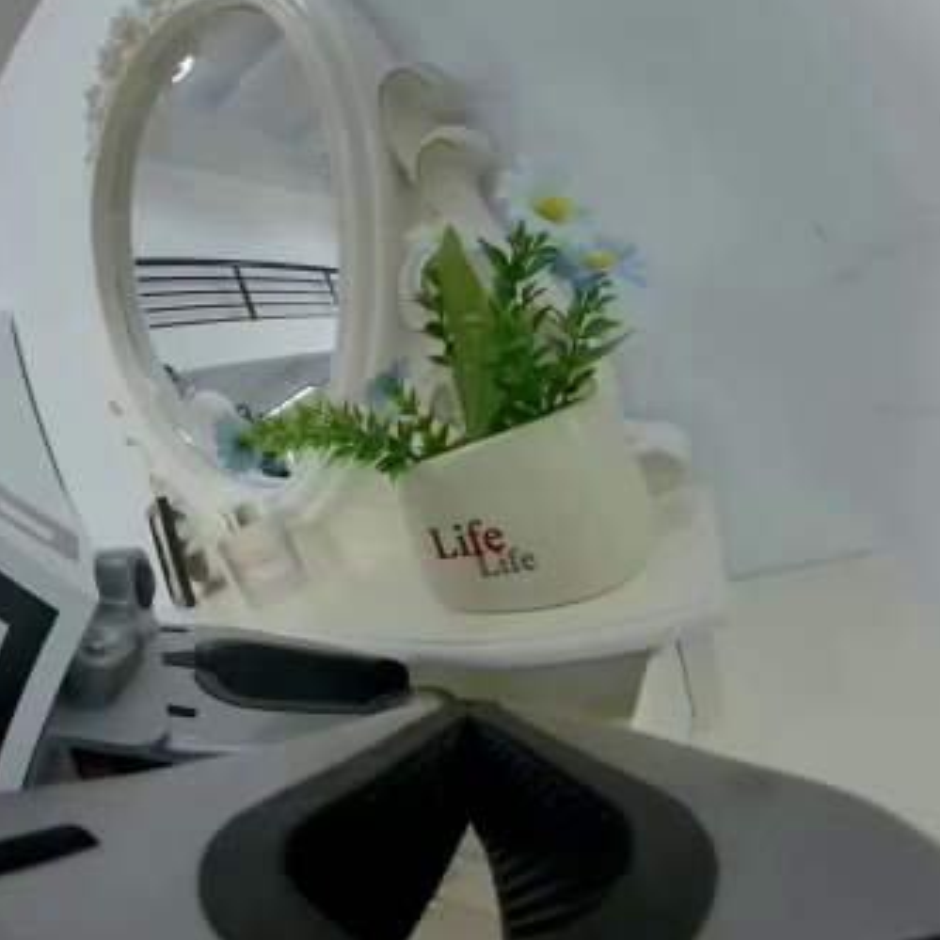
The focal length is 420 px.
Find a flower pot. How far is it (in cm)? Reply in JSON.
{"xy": [537, 515], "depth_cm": 16.8}
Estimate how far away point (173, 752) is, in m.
0.084
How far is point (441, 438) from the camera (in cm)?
19.9
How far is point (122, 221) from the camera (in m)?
0.449
